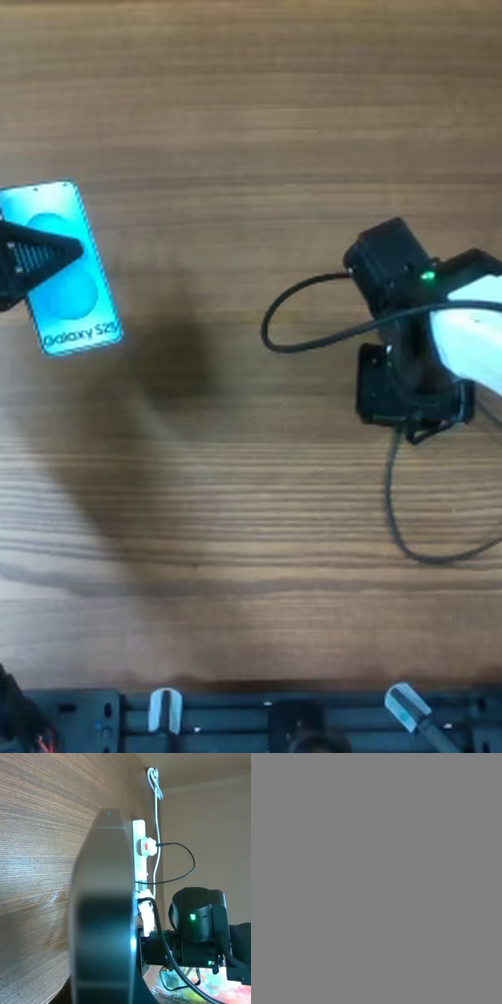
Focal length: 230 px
the phone near (104, 913) range from camera	5 centimetres
EE-frame vertical error the phone near (104, 913)	up: 4 centimetres
